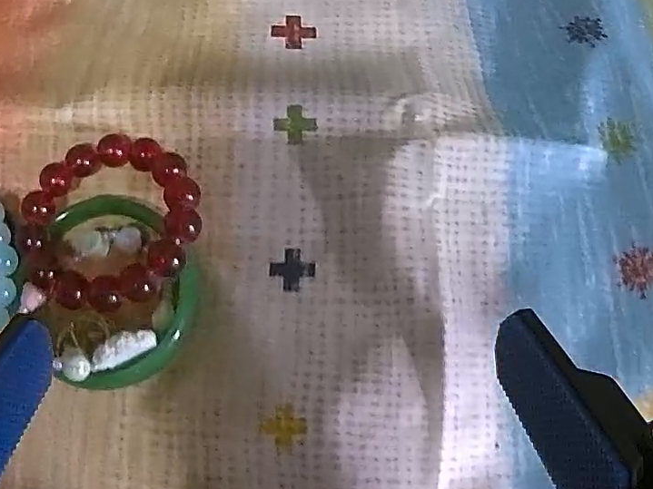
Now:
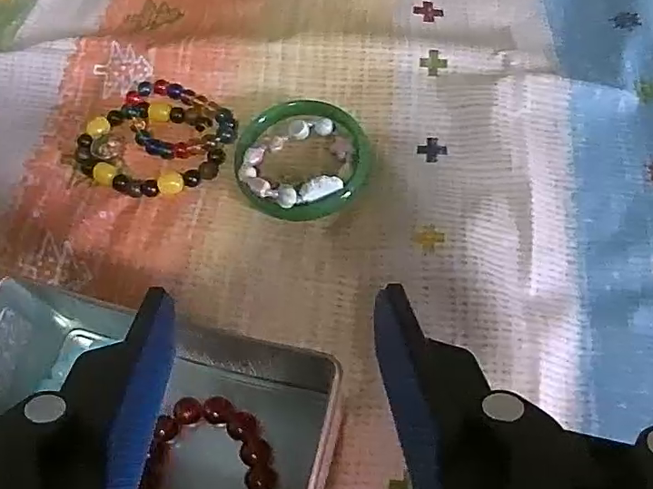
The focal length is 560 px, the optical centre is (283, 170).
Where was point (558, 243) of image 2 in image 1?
[484, 403]
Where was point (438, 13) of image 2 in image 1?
[307, 33]
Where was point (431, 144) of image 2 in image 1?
[292, 260]
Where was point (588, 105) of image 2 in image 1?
[533, 175]
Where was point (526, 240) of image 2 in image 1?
[435, 413]
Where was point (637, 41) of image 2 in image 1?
[602, 62]
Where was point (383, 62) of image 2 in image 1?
[219, 126]
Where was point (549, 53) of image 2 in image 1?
[474, 91]
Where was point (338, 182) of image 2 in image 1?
[148, 338]
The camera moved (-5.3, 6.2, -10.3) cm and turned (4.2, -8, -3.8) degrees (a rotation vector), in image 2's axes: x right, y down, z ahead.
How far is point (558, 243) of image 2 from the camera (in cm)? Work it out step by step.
Same point in image 1: (484, 403)
Lens distortion: too large to triangulate
Estimated depth ≈ 25.7 cm
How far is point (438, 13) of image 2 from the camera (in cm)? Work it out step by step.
Same point in image 1: (307, 33)
Lens distortion: too large to triangulate
Estimated depth ≈ 35.0 cm
